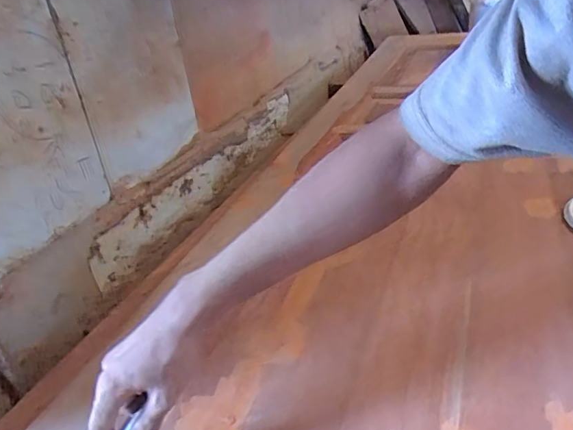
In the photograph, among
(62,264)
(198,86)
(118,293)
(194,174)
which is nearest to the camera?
(62,264)

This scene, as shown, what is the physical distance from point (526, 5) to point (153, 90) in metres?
0.828

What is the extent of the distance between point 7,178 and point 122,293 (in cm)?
30.2

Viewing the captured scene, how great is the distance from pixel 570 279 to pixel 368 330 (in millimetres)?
269

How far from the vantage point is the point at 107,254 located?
33.84 inches

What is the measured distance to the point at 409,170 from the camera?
37.3 cm

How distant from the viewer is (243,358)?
0.542m

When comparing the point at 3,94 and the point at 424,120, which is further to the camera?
the point at 3,94

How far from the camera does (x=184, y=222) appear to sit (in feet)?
3.541

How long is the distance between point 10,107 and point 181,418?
1.688 ft

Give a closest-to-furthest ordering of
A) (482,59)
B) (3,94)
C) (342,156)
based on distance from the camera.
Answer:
(482,59) < (342,156) < (3,94)

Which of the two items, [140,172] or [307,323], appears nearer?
[307,323]

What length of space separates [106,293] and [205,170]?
38.2 centimetres

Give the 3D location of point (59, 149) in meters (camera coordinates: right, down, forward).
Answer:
(-0.371, -0.107, 0.781)

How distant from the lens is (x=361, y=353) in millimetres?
528

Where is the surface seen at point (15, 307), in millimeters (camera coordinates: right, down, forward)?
(-389, 132, 691)

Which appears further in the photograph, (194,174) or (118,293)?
(194,174)

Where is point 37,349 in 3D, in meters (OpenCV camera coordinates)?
(-0.382, 0.207, 0.741)

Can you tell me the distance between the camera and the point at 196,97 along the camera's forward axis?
4.221ft

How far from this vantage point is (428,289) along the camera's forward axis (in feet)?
1.992

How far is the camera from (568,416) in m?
0.430

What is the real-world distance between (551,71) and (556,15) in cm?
3.3

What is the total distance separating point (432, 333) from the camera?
541mm
